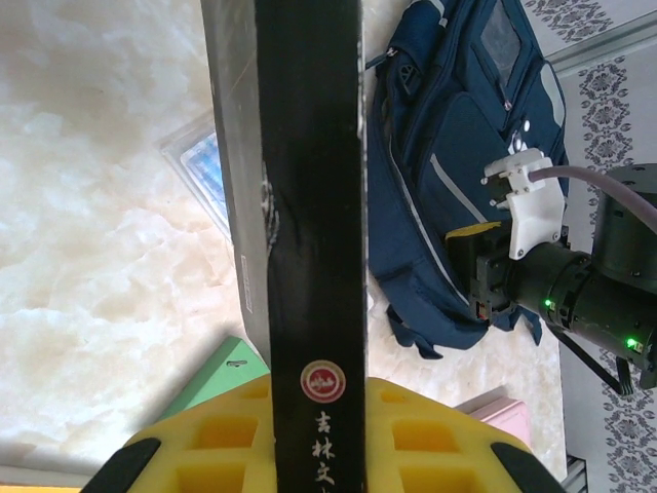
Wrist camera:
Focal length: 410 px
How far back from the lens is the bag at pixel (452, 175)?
42.7 centimeters
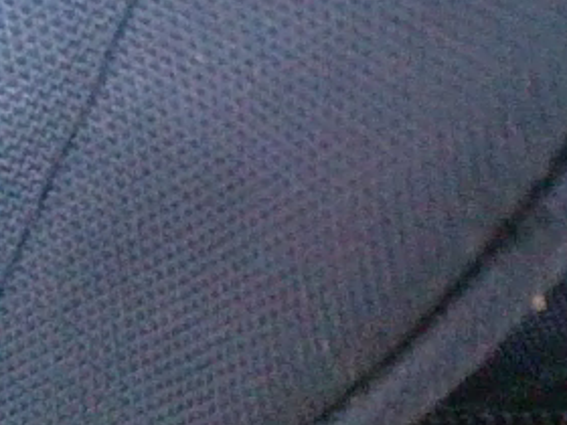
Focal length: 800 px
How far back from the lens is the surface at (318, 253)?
6.3 centimeters
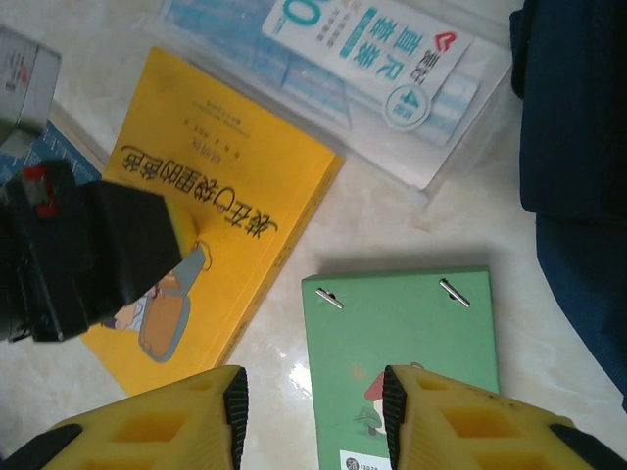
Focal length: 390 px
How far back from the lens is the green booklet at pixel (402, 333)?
18.3 centimeters
